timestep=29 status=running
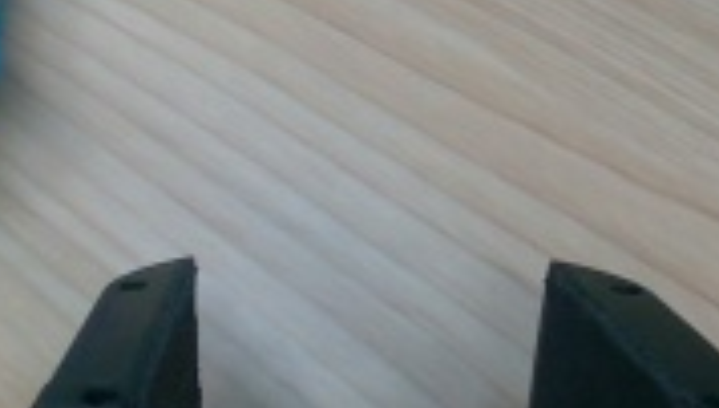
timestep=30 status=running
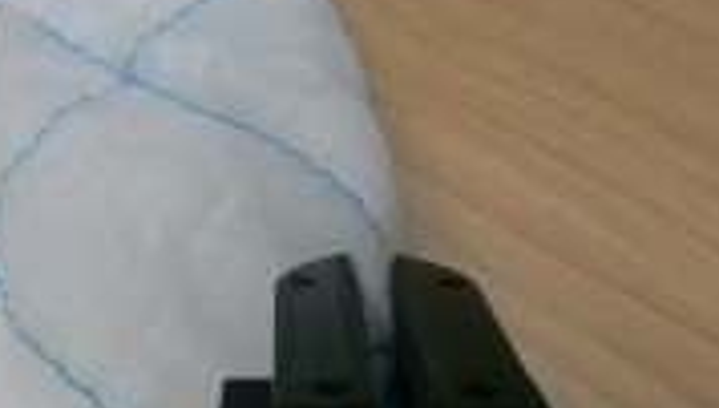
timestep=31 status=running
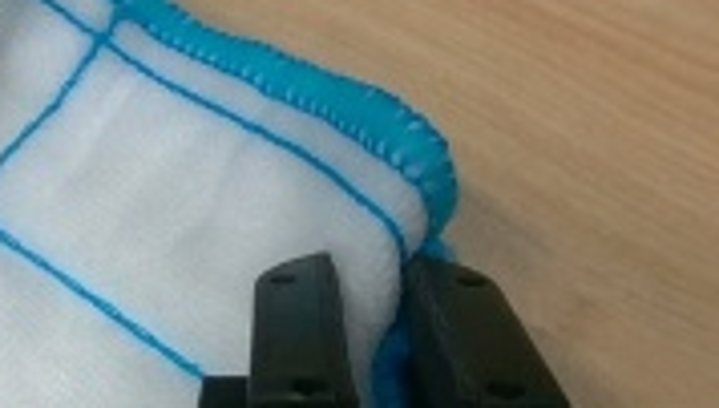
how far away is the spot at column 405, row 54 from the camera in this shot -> It's 15.3 centimetres away.
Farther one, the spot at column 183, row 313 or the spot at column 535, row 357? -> Looks like the spot at column 183, row 313.
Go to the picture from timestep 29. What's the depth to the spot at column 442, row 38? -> I'd say 15.2 centimetres.
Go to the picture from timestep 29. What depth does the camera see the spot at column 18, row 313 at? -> It's 11.6 centimetres away.
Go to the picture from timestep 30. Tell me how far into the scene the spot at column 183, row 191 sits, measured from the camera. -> Somewhere near 14.0 centimetres.
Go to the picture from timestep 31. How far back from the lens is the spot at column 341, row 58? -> Somewhere near 15.3 centimetres.
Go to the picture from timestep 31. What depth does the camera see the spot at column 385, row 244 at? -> Around 10.3 centimetres.
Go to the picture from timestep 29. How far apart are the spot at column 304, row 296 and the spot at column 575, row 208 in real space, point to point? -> 4.3 centimetres or so.
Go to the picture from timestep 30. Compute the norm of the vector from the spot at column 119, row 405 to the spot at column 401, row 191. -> Straight line: 7.2 centimetres.
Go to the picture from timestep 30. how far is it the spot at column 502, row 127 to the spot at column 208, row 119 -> I'd say 5.7 centimetres.
